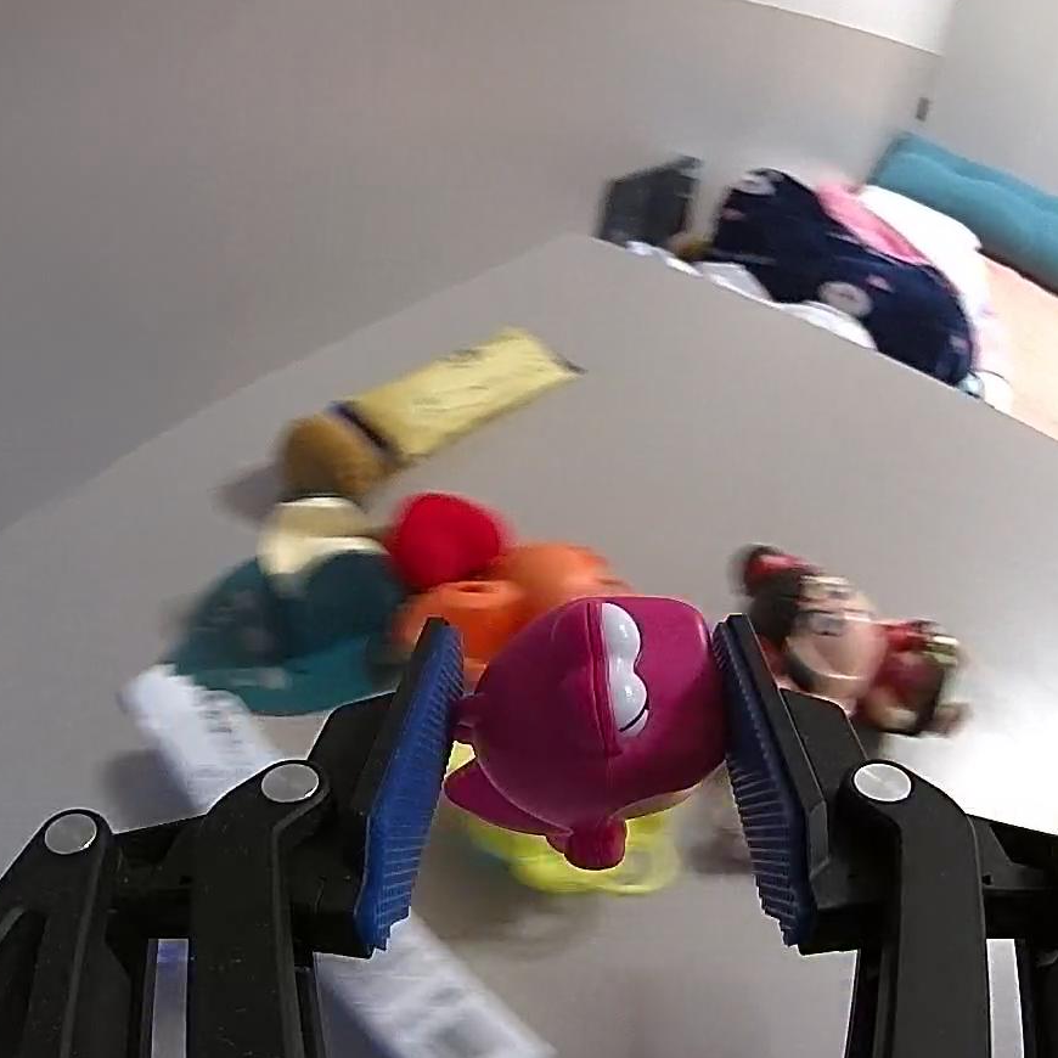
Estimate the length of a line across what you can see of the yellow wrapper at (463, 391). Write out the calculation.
Actual span ≈ 3.7 cm
Opposite edges: (448, 356), (478, 424)
Span in pixels = sqrt((478 - 448)^2 + (424 - 356)^2) = 74 px
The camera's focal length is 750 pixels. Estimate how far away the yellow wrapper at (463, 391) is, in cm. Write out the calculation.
Distance from the camera = focal length * actual span / span in pixels = 750 * 3.7 / 74 = 37.5 cm
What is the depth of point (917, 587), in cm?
33.9
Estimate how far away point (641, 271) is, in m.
0.57
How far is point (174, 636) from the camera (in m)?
0.25
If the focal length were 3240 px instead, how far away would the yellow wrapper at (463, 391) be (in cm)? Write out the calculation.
Distance from the camera = focal length * actual span / span in pixels = 3240 * 3.7 / 74 = 162.0 cm
